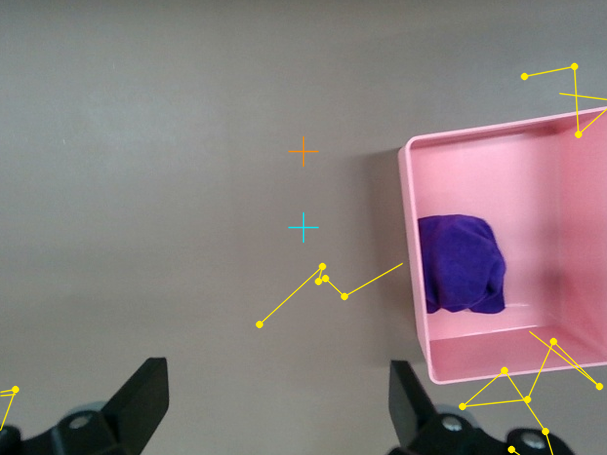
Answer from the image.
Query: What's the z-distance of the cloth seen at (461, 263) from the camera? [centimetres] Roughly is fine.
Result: 51
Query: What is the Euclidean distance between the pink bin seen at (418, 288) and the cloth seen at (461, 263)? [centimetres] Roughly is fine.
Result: 7
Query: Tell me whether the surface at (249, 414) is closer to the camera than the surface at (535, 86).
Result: Nope.
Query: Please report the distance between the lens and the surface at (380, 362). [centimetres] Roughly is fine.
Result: 60
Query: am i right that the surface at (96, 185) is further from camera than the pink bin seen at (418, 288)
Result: Yep.
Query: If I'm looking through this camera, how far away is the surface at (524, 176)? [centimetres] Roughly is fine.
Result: 54
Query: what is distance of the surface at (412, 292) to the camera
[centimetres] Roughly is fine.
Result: 58
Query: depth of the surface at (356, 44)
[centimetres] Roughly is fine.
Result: 52
